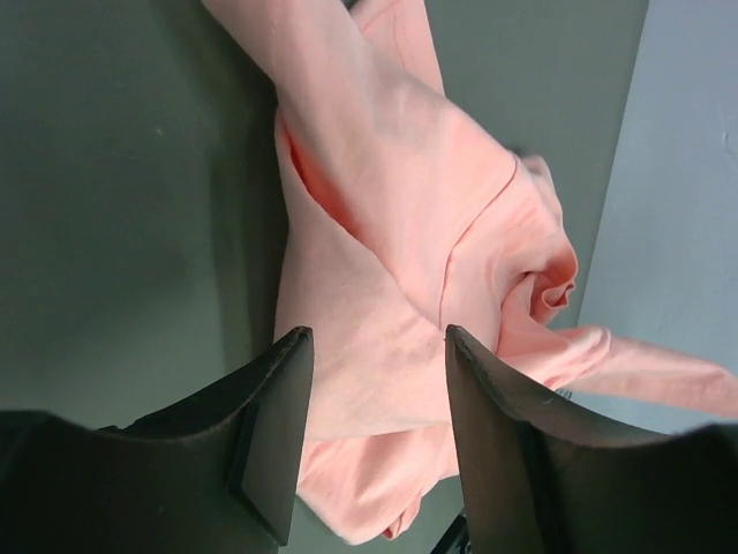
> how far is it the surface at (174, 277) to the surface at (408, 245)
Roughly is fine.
9cm
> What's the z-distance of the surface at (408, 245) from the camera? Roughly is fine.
19cm
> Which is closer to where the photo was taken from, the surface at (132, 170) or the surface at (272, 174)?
the surface at (132, 170)
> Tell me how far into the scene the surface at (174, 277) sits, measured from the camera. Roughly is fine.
15cm
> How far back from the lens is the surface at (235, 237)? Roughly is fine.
17cm
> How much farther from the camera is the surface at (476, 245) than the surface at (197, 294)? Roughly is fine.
10cm
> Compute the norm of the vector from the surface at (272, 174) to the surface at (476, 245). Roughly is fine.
13cm
